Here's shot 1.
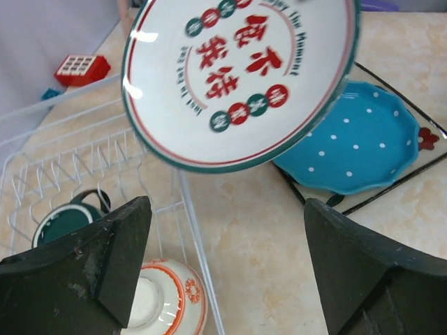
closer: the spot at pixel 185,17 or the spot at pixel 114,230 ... spot at pixel 114,230
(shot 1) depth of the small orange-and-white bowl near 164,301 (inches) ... 11.9
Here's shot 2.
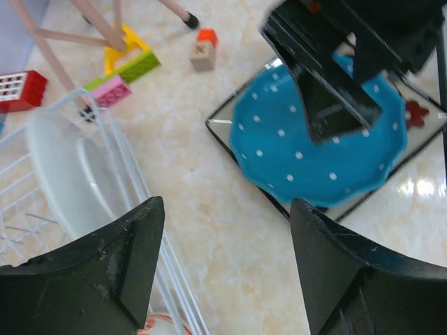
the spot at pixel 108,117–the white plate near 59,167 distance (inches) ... 10.3
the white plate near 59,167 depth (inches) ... 9.7
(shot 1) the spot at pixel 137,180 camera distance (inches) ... 19.0
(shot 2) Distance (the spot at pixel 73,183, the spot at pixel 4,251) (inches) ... 13.0
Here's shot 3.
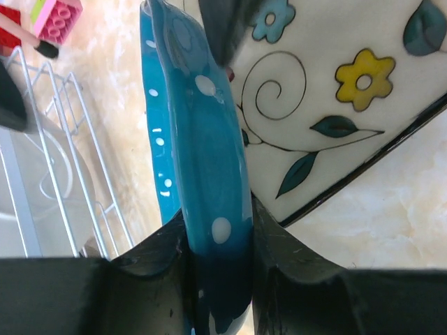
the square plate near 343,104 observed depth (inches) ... 7.0
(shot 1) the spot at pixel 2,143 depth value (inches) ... 22.2
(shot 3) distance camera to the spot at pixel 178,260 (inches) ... 3.0
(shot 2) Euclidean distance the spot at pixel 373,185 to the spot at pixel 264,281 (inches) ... 6.3
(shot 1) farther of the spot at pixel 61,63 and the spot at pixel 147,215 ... spot at pixel 61,63
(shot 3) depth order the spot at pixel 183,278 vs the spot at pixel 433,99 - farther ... spot at pixel 433,99
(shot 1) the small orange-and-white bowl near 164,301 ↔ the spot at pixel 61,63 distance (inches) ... 23.3
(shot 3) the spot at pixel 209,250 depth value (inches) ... 3.7
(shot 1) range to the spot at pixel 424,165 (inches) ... 14.7
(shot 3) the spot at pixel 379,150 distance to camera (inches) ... 6.3
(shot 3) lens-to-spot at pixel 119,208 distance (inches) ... 12.8
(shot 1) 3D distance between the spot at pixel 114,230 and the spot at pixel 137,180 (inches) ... 15.4
